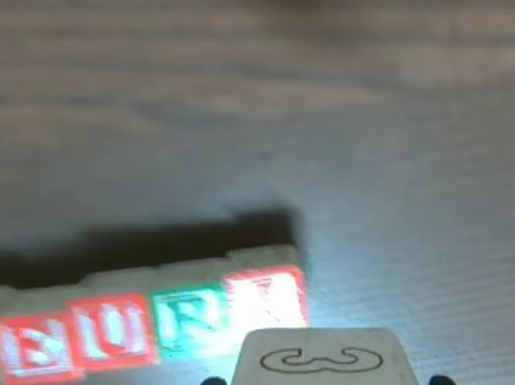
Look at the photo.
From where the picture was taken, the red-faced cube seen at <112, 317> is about 21.8cm away.
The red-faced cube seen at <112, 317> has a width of 2.8cm.
